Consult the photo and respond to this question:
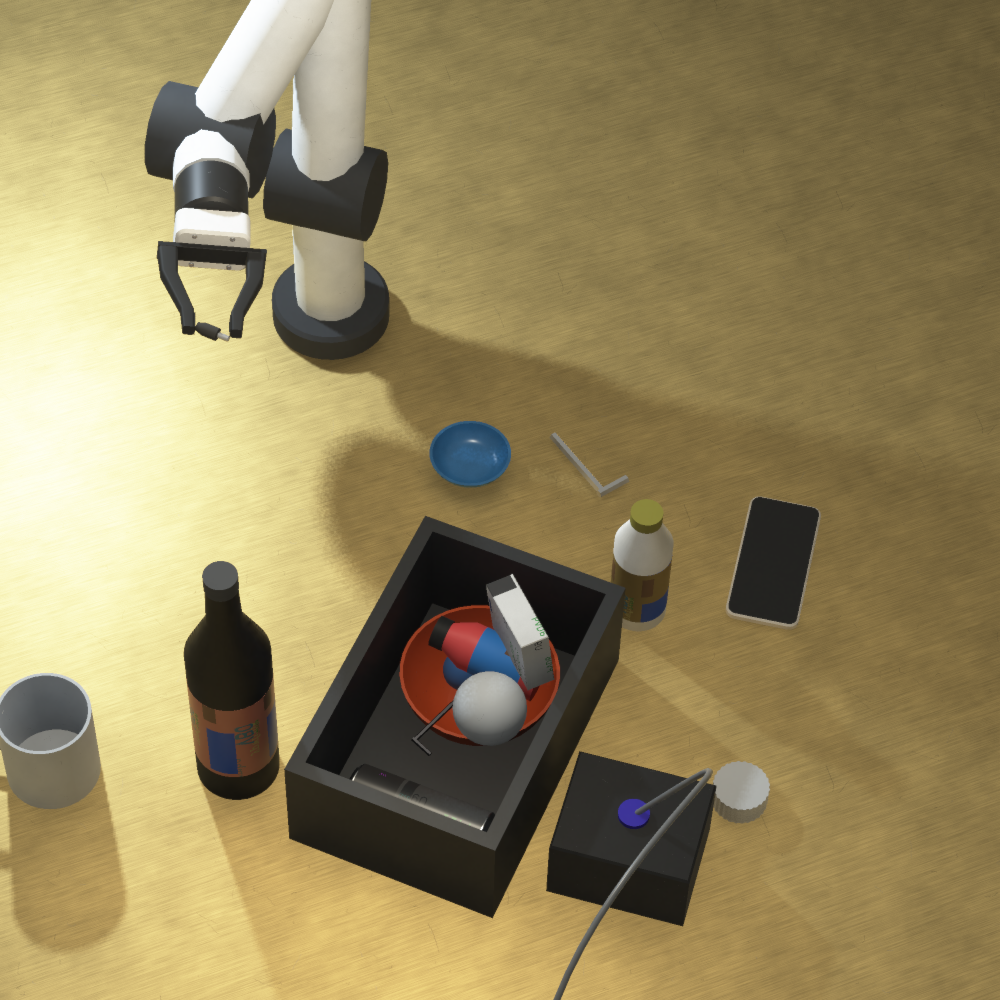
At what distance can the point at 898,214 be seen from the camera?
313.3 cm

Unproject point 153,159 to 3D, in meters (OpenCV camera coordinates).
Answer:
(-0.322, -0.317, 2.748)

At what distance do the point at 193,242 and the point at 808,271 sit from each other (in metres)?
0.737

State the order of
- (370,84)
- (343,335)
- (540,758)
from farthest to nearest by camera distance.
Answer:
(370,84) > (343,335) > (540,758)

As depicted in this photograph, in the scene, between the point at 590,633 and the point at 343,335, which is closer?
the point at 590,633

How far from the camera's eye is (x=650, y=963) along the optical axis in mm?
2598

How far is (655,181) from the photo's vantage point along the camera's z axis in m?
3.154

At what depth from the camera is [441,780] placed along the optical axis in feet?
8.863

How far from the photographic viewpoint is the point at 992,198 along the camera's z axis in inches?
124.00

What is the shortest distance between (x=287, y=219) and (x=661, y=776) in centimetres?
67.0

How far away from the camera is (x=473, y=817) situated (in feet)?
8.589

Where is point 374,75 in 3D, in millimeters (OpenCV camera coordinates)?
(-138, -466, 3240)

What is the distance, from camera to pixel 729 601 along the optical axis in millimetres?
2821

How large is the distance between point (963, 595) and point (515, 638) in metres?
0.486

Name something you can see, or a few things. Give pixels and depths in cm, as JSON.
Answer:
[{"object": "cap", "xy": [741, 792], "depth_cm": 267.6}, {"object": "bowl", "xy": [470, 454], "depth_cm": 292.5}]

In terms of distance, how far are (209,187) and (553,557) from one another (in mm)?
498

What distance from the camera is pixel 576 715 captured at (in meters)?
2.674

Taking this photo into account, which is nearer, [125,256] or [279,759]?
[279,759]
